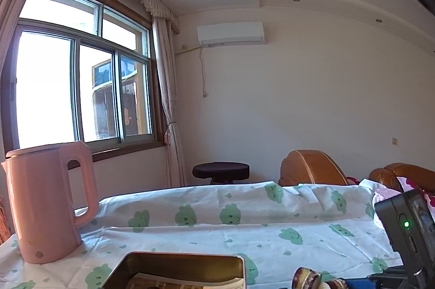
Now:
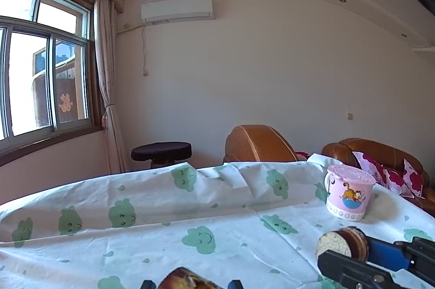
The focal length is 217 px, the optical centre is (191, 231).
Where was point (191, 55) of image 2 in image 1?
[247, 79]
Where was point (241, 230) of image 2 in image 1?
[317, 232]
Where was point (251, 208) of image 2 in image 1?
[321, 218]
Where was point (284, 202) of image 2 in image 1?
[343, 216]
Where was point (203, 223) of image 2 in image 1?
[290, 226]
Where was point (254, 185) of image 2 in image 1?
[323, 202]
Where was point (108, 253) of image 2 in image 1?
[227, 240]
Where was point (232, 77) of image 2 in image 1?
[286, 102]
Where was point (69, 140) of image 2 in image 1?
[135, 152]
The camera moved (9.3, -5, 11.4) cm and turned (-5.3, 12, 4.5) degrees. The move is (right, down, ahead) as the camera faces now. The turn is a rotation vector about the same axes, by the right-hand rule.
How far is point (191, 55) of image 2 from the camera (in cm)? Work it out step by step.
Same point in image 1: (247, 79)
Lens distortion: too large to triangulate
Estimated depth ≈ 177.7 cm
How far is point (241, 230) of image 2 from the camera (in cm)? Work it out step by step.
Same point in image 1: (317, 232)
Lens distortion: too large to triangulate
Estimated depth ≈ 30.8 cm
